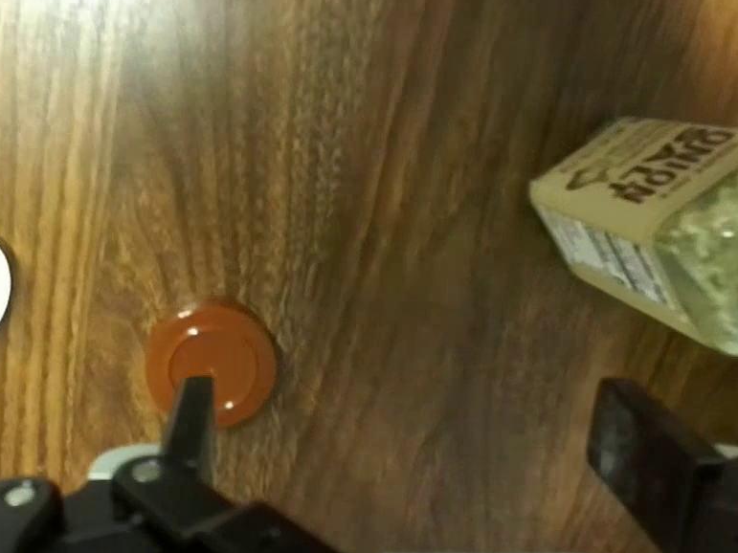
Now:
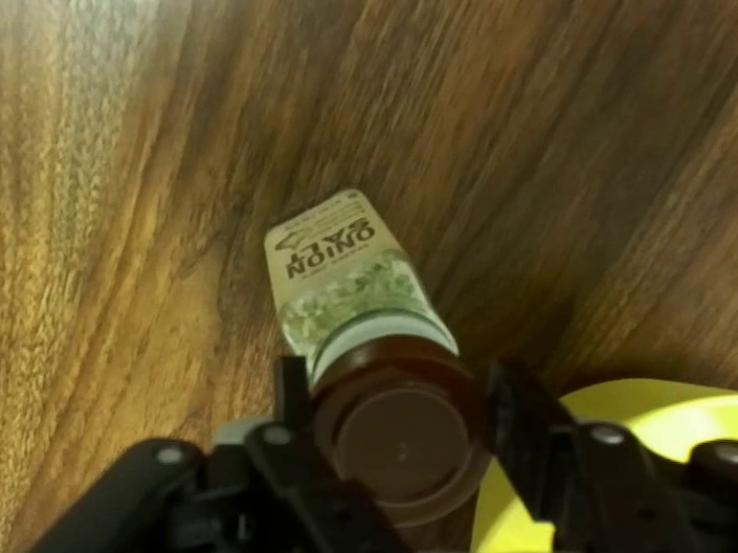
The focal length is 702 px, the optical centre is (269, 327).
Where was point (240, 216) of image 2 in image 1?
[495, 171]
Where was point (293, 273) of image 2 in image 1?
[637, 198]
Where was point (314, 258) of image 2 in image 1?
[656, 178]
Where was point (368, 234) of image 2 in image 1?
[722, 137]
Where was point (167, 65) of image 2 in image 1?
[412, 7]
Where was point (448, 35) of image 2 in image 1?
out of view
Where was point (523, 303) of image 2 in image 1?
out of view
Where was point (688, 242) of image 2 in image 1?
out of view
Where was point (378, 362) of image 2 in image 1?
out of view
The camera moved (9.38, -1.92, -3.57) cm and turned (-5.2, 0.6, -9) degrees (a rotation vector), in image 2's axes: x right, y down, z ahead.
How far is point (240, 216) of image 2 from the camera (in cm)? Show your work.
In image 1: (495, 171)
Lens distortion: small
With the camera's turn undone = (495, 171) rotated by (5.2, -0.6, 9) degrees = (519, 141)
Shift in x = 519 - 240 = 279 px
Pixels from centre = 519 - 269 = 250 px
Depth = (focal length · move right - pixels from centre · move ahead) / shift = (702 · 9.38 - 250 · (-3.57)) / 279 = (6584.76 - (-892.5)) / 279 = 7477.26 / 279 = 26.8 cm
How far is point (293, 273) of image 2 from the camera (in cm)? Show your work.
In image 1: (637, 198)
Lens distortion: small
With the camera's turn undone = (637, 198) rotated by (5.2, -0.6, 9) degrees = (655, 192)
Shift in x = 655 - 293 = 362 px
Pixels from centre = 655 - 269 = 386 px
Depth = (focal length · move right - pixels from centre · move ahead) / shift = (702 · 9.38 - 386 · (-3.57)) / 362 = (6584.76 - (-1378.02)) / 362 = 7962.78 / 362 = 22.0 cm
